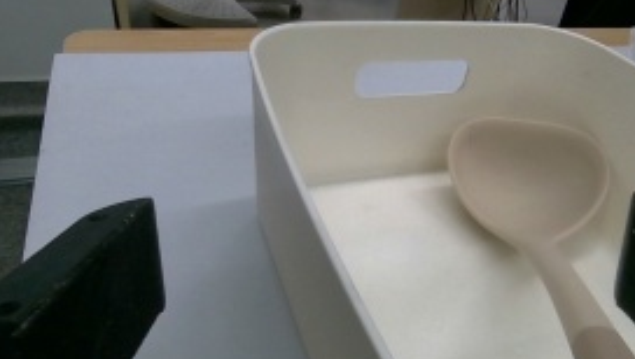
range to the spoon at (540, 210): 11 in
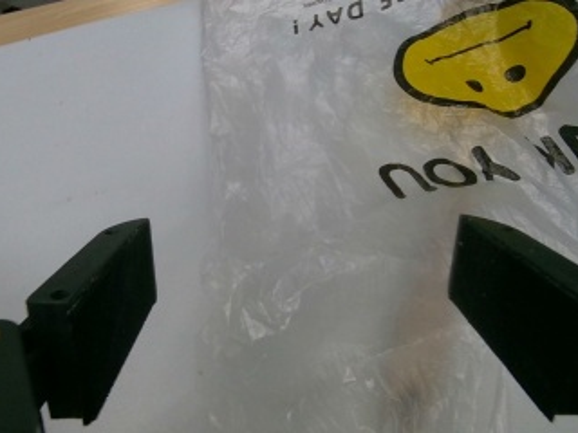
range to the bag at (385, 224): 8 in
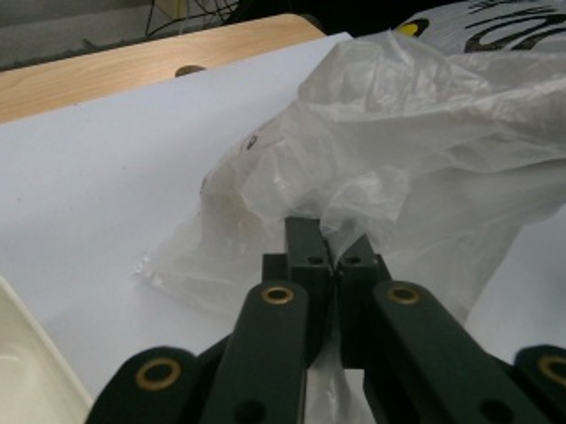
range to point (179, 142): 14 in
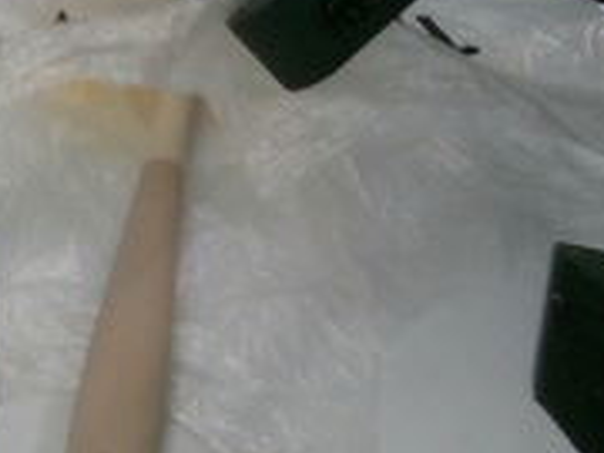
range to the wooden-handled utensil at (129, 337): 8 in
